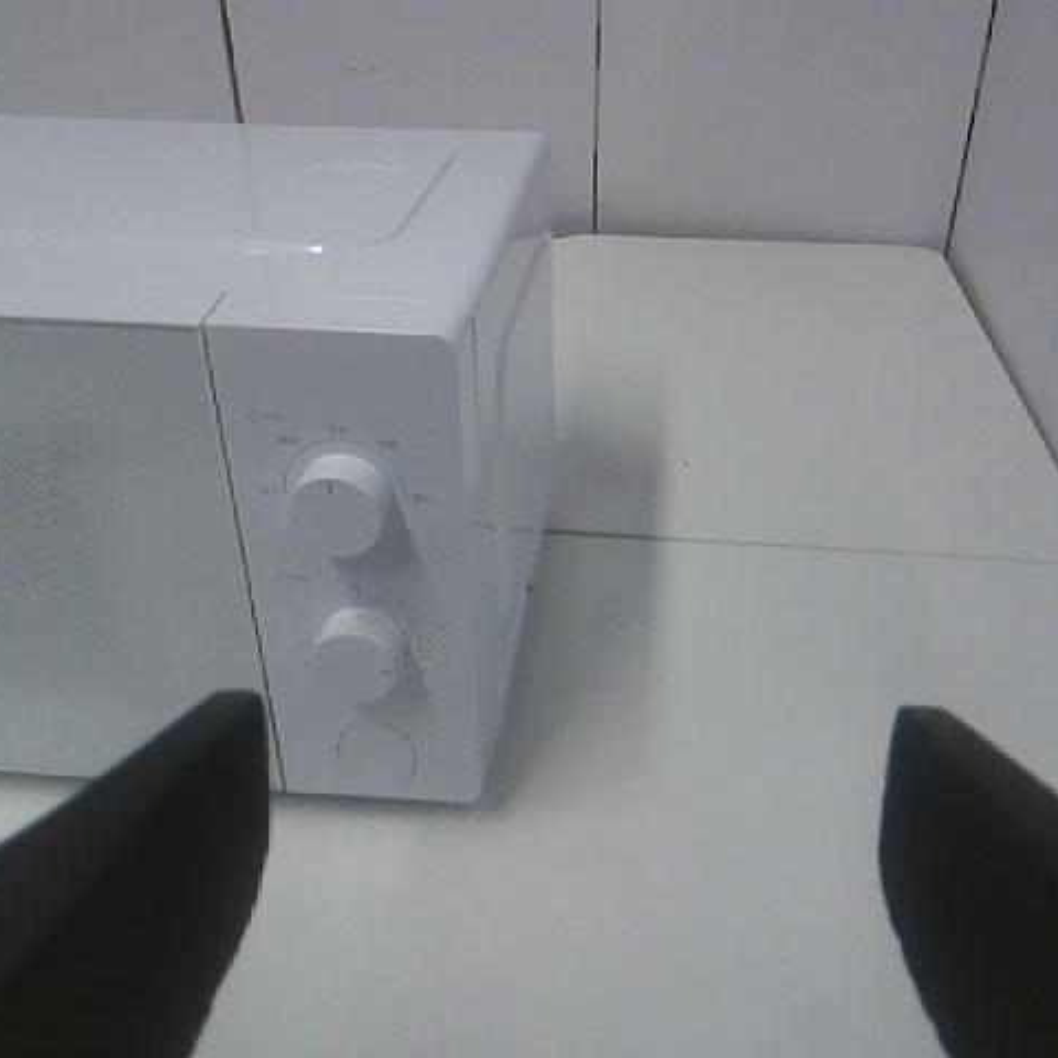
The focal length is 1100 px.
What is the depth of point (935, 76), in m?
1.03
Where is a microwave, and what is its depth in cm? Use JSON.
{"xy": [217, 375], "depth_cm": 40.6}
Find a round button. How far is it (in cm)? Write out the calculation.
Pixel: (344, 494)
Endpoints: (319, 546), (362, 460)
Span in the image = √((362 − 319)² + (546 − 460)²) = 96 px
Actual span ≈ 3.8 cm
Depth = focal length × actual span ÷ span in the image = 1100 × 3.8 ÷ 96 = 43.5 cm
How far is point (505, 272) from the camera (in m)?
0.49
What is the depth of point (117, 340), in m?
0.40
